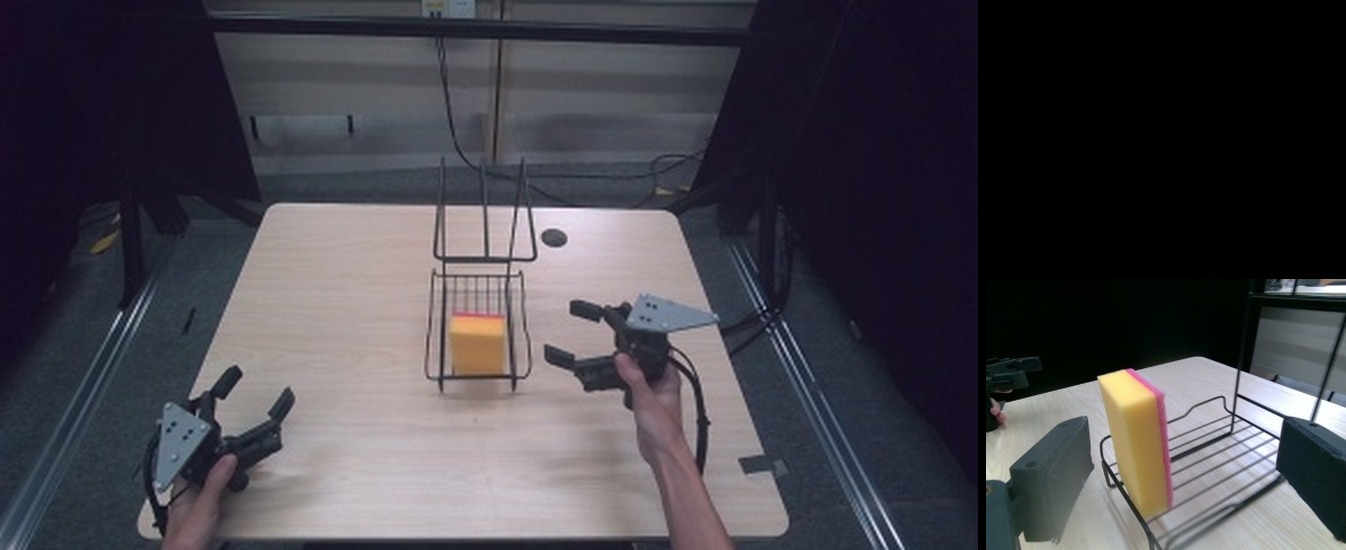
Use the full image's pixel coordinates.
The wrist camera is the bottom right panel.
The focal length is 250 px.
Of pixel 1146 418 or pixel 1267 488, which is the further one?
pixel 1267 488

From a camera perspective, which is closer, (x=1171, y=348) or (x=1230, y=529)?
(x=1230, y=529)

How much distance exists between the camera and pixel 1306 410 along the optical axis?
412mm

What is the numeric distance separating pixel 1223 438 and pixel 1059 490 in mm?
305

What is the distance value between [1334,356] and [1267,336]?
1.375 meters

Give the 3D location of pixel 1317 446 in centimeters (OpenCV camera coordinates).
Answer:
(4.8, 1.0, 7.8)

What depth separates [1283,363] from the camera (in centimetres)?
143.2

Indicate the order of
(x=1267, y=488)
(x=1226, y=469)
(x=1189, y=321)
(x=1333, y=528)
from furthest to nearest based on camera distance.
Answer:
(x=1189, y=321) > (x=1226, y=469) > (x=1267, y=488) > (x=1333, y=528)

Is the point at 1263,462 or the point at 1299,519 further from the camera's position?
the point at 1263,462

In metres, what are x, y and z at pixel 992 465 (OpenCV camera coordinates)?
(-0.240, 0.071, 0.331)

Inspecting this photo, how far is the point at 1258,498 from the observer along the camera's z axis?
26.0 centimetres

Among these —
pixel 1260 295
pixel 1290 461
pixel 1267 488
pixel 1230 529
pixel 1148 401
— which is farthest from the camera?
pixel 1260 295

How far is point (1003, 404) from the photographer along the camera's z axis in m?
0.499

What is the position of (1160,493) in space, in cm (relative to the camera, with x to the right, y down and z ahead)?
(-0.4, 6.5, 20.0)

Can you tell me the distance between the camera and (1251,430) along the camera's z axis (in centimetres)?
36.9

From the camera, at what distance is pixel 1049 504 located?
0.066 meters

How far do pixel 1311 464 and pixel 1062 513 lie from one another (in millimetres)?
81

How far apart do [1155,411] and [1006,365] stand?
1.174 feet

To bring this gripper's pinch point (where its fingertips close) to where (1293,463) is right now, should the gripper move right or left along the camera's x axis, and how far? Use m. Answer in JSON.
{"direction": "right", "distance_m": 0.040}

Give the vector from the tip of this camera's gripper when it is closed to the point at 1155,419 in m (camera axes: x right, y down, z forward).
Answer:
(-0.014, -0.003, 0.054)

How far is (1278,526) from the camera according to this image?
0.231 m

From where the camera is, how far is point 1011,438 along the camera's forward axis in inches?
15.27

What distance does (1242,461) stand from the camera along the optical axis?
0.311 metres

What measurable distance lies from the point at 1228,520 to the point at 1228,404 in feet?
0.814

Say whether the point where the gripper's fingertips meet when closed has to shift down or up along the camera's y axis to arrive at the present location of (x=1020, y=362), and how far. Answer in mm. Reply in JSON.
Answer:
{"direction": "up", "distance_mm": 94}

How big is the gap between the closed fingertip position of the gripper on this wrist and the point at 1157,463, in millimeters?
79

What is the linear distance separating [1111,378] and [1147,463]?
0.074 meters
